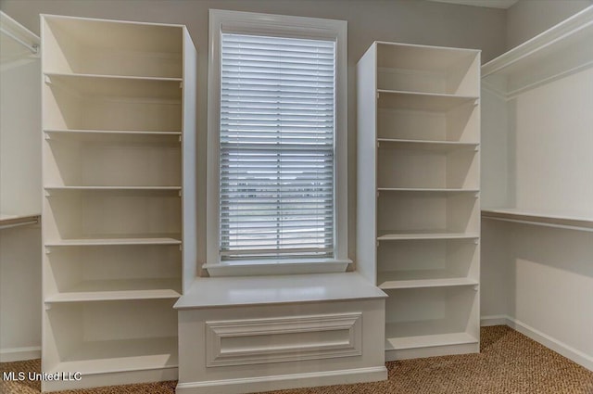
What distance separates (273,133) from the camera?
7.34 ft

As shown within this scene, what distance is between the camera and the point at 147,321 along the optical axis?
83.1 inches

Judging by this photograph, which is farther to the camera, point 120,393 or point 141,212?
point 141,212

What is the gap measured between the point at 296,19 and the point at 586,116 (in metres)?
2.00

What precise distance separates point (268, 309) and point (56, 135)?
1589mm

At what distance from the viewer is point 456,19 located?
2.45 metres

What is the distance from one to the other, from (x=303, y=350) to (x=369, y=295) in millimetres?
503

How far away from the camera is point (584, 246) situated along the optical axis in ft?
6.38

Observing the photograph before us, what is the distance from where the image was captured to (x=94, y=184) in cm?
205

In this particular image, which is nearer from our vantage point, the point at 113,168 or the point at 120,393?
the point at 120,393

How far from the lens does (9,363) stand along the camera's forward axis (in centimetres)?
197

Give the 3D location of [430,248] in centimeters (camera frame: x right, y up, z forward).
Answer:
(105, -41, 239)

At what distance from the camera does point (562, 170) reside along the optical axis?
207cm

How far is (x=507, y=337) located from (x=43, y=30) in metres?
3.65

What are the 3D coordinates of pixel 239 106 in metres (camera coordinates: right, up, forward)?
(-0.41, 0.65, 2.20)

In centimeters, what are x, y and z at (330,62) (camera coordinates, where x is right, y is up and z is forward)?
(25, 101, 229)

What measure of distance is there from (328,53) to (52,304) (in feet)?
7.97

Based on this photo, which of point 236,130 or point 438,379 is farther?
point 236,130

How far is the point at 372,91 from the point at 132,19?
5.60 feet

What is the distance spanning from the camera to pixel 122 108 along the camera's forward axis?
207cm

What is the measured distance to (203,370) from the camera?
1705 millimetres
